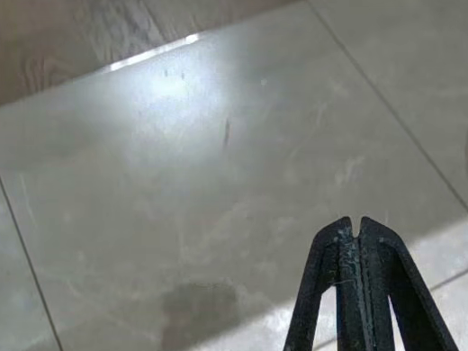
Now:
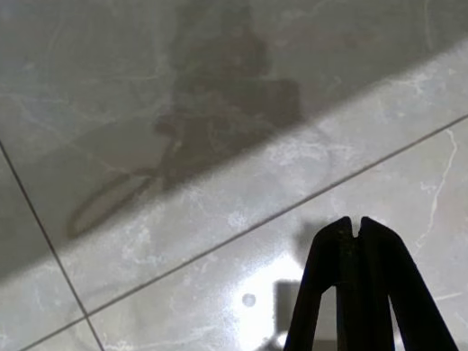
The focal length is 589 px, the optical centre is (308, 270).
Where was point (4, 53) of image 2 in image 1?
[61, 246]
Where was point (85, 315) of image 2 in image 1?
out of view
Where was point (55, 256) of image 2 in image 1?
out of view
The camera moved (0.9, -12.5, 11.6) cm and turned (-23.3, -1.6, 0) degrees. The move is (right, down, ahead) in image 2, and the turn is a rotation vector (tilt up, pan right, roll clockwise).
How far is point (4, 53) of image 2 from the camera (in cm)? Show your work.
Match in image 1: (61, 246)
Lens distortion: small
Without the rotation = (61, 246) rotated by (23.3, 1.6, 0) degrees = (55, -11)
Disparity in y = -11 − 53 = -64 px
Pixels from centre = -11 − 270 = -281 px
Depth = (focal length × move down − pixels from centre × move ahead) / disparity = (589 × (-12.5) − (-281) × 11.6) / (-64) = (-7362.5 − (-3259.6)) / (-64) = -4102.9 / (-64) = 64.1 cm
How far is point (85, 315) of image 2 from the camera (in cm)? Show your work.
Match in image 1: out of view, so can't triangulate
Depth by eye ≈ 63.5 cm
